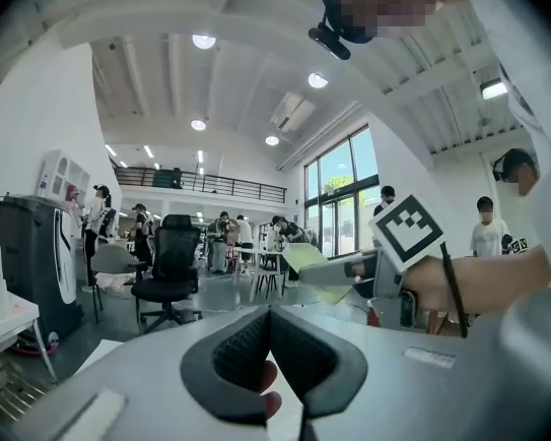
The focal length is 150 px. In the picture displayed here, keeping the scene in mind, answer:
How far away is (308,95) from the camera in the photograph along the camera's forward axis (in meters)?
4.064

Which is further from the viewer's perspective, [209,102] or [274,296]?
[209,102]

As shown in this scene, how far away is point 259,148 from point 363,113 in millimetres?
4349

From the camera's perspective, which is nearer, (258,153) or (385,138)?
(385,138)

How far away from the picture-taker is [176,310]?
1.198 meters

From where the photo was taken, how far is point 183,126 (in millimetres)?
5110

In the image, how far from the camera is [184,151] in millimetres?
5639

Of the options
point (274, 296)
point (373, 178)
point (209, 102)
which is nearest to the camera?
point (274, 296)

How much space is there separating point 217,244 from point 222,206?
2.700m

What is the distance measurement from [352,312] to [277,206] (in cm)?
545.8

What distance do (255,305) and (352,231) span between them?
3.623m

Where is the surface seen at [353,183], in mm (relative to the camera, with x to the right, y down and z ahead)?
(2318, -1119, 4255)

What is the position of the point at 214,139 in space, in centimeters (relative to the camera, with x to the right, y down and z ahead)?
(-248.1, -336.9, 571.0)

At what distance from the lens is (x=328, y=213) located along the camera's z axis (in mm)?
5235

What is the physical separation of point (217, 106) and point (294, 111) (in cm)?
276.9

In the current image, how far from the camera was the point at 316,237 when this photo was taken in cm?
544.4

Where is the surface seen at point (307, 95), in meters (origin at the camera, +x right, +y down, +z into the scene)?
(1.036, -3.955, 4.066)

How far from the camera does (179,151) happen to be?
5.595 metres

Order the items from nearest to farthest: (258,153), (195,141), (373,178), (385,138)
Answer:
(385,138)
(373,178)
(195,141)
(258,153)

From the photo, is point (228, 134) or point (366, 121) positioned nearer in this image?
point (366, 121)

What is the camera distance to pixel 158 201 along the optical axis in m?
4.722

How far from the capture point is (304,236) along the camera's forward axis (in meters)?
3.125

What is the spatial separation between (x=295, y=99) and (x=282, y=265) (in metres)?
4.664
